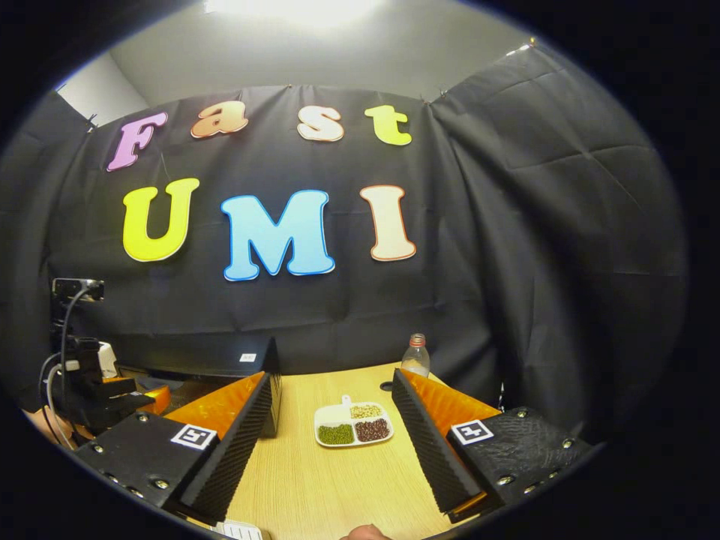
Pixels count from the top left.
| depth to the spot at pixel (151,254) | 21.2 inches |
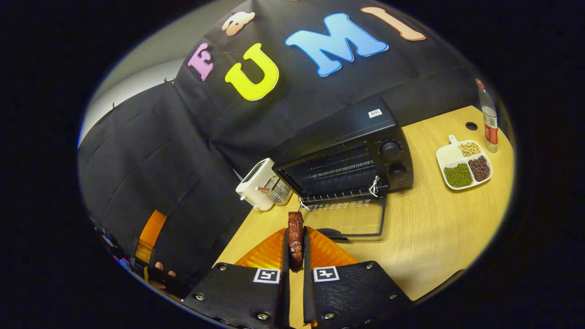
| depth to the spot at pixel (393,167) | 9.1 inches |
